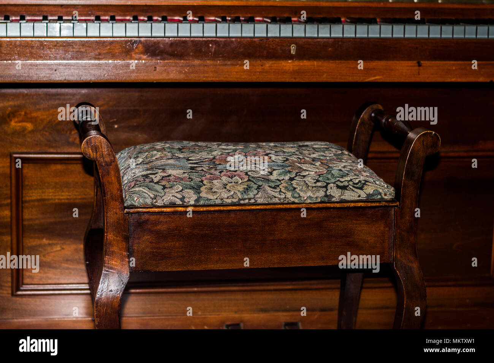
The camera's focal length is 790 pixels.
**Where along the depth axis is the varnished wood trim at [261, 207], counting from the camera?**
127 cm

**What is the maximum extent of the varnished wood trim at [261, 207]?**
44 cm

**For a 1.9 cm opening, is the stool leg at [410, 293] narrow enough?**
no

**What would a ruler say the floral tapestry cushion at [245, 175] is, lengthwise?**
44 cm

**How long is the wooden panel at [257, 238] physically?**
42 cm

**Estimate the camera's range to the piano stool at [255, 211].**
127 cm

